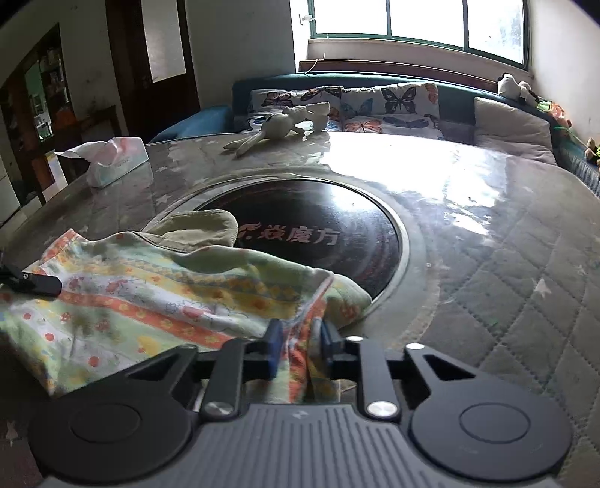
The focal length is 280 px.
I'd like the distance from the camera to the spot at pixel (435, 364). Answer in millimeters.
Approx. 75 mm.
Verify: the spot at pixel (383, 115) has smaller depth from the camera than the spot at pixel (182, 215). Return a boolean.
False
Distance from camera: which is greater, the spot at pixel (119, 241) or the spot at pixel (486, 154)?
The spot at pixel (486, 154).
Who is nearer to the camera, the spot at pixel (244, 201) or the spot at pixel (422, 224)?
The spot at pixel (422, 224).
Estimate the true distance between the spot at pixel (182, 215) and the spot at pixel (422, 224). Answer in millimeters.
Approx. 247 mm.
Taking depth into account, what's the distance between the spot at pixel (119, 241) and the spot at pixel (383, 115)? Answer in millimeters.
Approx. 1566 mm.
